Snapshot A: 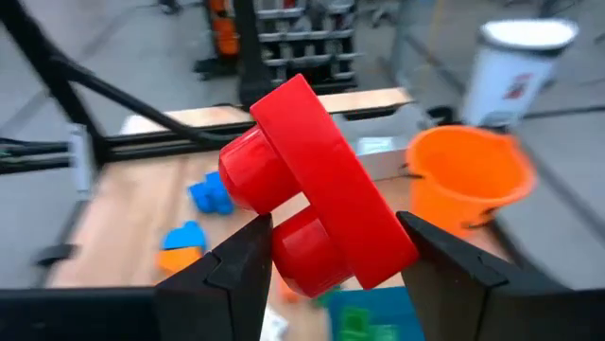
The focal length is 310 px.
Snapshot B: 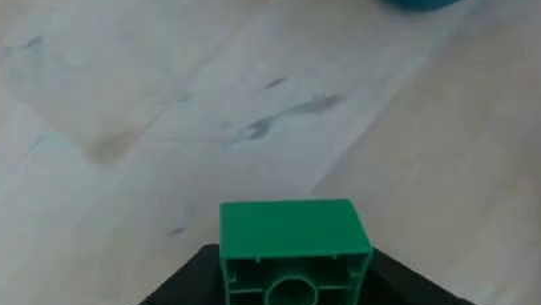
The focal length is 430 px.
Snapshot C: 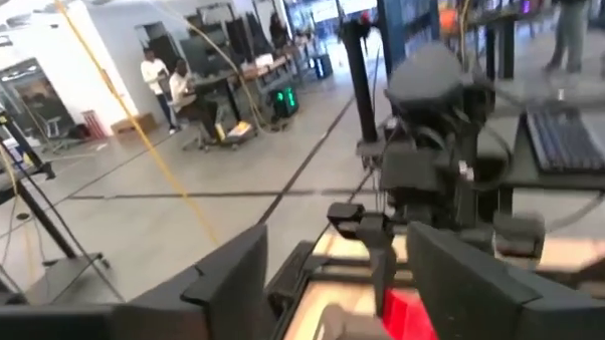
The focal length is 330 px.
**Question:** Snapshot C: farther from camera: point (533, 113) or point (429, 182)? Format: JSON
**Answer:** {"answer": "point (533, 113)"}

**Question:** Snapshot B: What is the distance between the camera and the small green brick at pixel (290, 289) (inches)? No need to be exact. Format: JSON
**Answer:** {"answer_in": 4}

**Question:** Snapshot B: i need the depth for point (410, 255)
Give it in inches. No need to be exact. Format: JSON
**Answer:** {"answer_in": 5}

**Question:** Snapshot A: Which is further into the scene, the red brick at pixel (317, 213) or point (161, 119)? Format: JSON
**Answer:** {"answer": "point (161, 119)"}

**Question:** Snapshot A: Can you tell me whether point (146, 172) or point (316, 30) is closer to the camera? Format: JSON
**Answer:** {"answer": "point (146, 172)"}

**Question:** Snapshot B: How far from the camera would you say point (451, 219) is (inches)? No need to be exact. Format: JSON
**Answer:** {"answer_in": 5}

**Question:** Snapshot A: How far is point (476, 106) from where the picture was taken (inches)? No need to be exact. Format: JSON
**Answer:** {"answer_in": 80}

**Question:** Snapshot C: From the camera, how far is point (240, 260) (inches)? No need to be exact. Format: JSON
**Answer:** {"answer_in": 3}

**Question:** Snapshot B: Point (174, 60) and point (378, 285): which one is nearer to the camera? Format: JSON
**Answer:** {"answer": "point (378, 285)"}

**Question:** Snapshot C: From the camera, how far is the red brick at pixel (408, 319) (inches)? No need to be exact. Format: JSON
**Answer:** {"answer_in": 10}

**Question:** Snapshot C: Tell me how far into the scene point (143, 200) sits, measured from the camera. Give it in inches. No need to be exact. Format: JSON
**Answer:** {"answer_in": 145}

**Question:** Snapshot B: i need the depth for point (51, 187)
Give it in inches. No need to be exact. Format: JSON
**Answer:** {"answer_in": 4}

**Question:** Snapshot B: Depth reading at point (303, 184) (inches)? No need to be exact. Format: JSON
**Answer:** {"answer_in": 5}

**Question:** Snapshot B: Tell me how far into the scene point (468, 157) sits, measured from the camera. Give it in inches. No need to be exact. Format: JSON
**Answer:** {"answer_in": 5}

